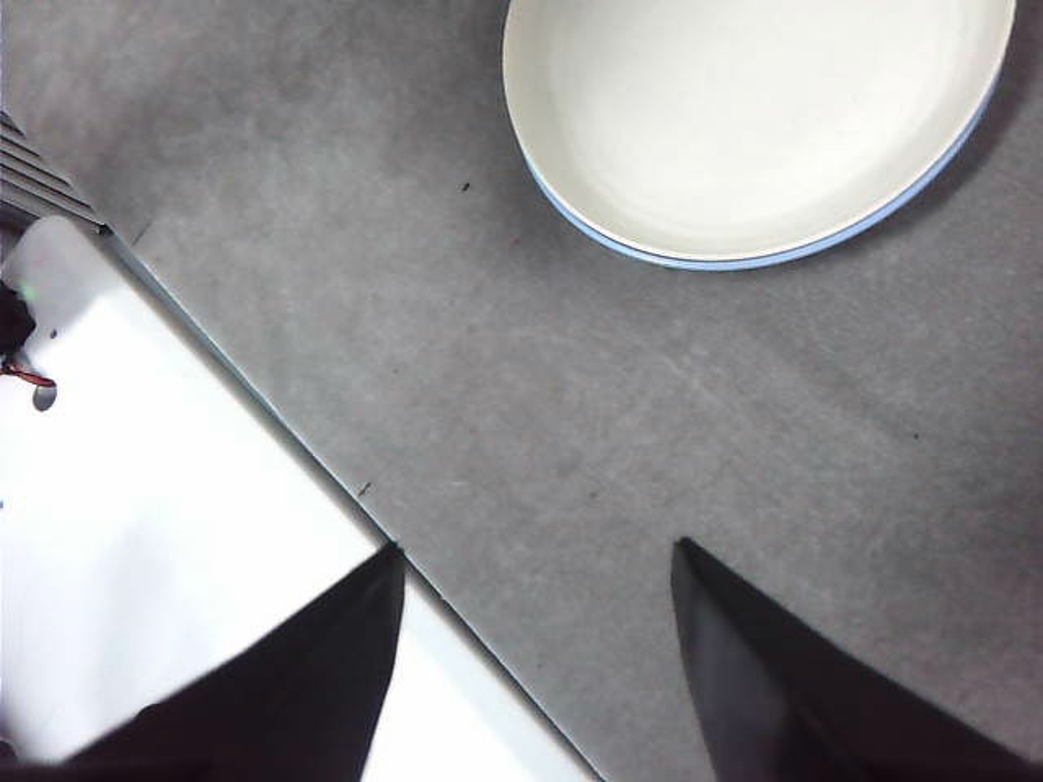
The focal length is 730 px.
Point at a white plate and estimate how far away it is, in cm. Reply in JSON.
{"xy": [708, 134], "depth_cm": 32.4}
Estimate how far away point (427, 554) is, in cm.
33.8
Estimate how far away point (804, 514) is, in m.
0.288
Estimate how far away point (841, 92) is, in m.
0.306
